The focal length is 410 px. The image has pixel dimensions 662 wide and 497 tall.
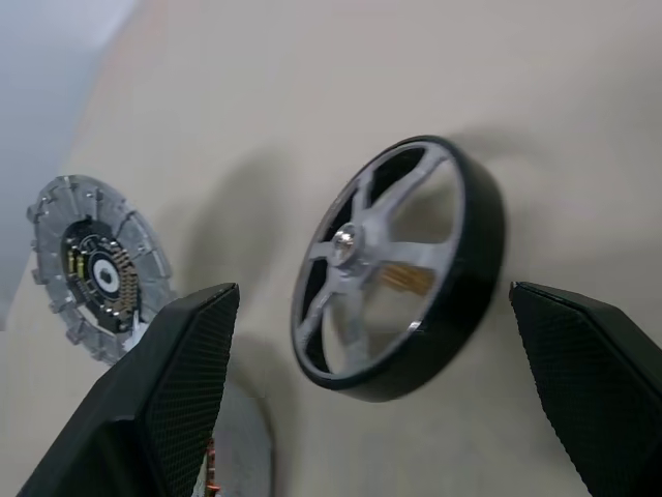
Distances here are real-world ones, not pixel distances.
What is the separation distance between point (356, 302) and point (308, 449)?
5.7 cm

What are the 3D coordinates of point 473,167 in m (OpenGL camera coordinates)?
(0.038, 0.021, -0.106)

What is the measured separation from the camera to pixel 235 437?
0.141m

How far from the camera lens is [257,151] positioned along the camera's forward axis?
21.2 centimetres

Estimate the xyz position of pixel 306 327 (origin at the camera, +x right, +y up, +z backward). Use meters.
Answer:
(-0.006, -0.025, -0.128)

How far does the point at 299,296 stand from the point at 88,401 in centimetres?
8.0

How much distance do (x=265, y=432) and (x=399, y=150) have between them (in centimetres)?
11.0

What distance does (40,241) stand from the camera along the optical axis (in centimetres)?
19.0

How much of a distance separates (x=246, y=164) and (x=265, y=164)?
0.051ft

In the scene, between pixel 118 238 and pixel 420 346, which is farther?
pixel 118 238

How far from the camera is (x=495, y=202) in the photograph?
105 mm

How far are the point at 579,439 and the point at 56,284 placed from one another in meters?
0.215

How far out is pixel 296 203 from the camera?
0.596ft

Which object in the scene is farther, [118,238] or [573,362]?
[118,238]

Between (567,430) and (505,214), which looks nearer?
(567,430)

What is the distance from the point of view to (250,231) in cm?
19.9

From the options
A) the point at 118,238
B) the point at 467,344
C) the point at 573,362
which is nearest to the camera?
the point at 573,362

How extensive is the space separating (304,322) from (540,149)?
86mm

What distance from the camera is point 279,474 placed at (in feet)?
0.473

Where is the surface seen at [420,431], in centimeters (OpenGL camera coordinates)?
(2.6, -5.0, -11.2)

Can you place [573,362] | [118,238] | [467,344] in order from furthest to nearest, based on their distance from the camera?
[118,238], [467,344], [573,362]

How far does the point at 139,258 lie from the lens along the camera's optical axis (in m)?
0.165

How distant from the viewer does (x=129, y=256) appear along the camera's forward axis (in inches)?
6.60
